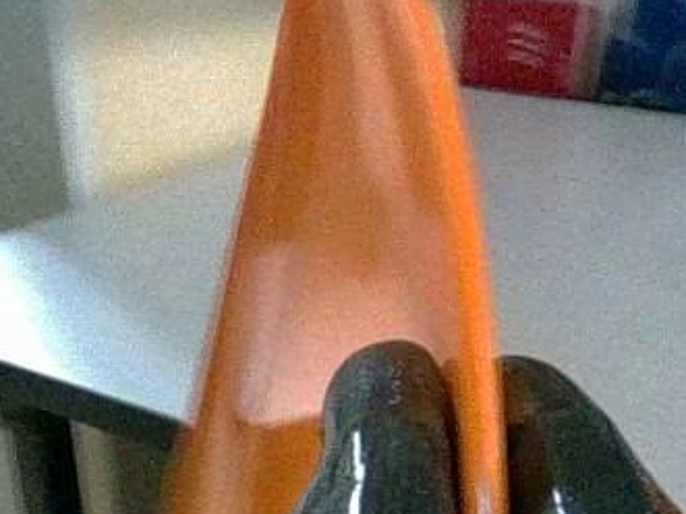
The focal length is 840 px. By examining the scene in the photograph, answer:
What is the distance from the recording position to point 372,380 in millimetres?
76

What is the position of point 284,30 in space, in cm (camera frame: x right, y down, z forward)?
(-1.1, -4.3, 16.6)

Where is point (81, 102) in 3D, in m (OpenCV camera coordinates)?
(-0.145, -0.085, 0.484)

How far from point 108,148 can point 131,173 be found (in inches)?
0.95

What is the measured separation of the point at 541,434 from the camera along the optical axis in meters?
0.069

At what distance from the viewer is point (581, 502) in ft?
0.203

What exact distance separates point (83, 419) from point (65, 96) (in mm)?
250

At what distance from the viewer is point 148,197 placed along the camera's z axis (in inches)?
18.78

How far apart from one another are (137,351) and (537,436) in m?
0.260

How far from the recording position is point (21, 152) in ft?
1.589

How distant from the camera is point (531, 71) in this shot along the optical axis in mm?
935

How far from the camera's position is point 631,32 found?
2.990ft

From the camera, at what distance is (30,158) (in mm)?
483

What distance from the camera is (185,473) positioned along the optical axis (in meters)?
0.219

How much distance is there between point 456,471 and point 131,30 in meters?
0.483

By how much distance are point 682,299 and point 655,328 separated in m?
0.042

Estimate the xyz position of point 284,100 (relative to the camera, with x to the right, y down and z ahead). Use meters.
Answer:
(-0.012, -0.031, 0.174)
